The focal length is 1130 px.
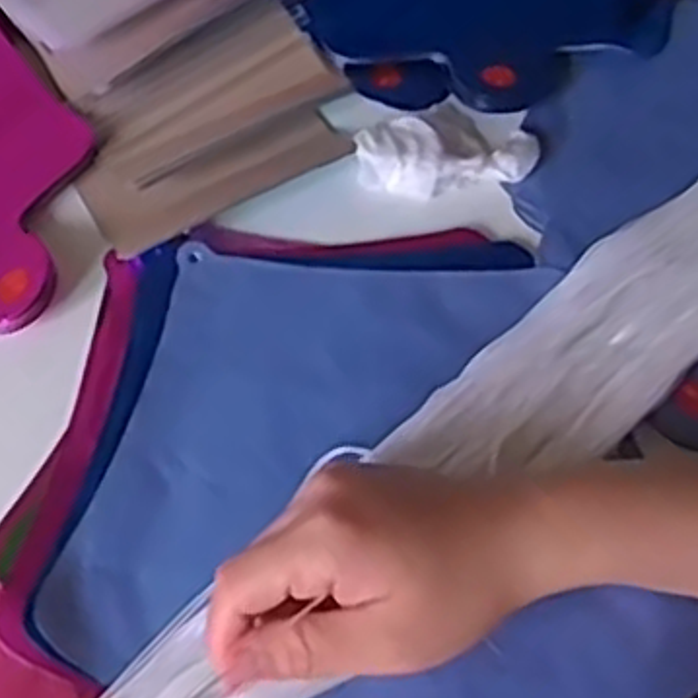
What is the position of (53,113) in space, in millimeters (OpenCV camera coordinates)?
(-135, -108, 503)

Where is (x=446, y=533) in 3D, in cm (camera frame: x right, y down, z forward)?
(3.0, 5.8, 37.2)

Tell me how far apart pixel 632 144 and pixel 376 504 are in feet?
0.820

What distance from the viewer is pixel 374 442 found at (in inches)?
17.47

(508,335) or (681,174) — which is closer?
(508,335)

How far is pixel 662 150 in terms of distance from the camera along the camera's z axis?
53.3 cm

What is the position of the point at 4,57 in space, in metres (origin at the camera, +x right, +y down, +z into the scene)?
(-0.162, -0.137, 0.512)

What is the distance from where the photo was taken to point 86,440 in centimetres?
44.1

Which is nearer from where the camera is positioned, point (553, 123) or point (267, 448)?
point (267, 448)

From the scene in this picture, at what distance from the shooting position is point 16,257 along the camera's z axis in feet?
1.531

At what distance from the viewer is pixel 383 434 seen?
0.445m

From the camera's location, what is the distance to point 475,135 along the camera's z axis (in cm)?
51.6

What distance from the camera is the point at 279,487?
0.442 m

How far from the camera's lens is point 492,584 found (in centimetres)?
37.6

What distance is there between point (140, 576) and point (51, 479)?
0.164ft

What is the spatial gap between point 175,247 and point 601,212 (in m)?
0.189

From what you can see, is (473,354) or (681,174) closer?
(473,354)

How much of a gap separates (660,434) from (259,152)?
0.667 feet

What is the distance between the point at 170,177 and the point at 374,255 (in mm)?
96

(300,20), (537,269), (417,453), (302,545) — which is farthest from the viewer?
(300,20)

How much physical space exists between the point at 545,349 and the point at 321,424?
0.309 feet

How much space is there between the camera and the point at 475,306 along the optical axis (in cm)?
48.0

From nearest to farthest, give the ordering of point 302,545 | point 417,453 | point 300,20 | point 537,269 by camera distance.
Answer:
1. point 302,545
2. point 417,453
3. point 537,269
4. point 300,20
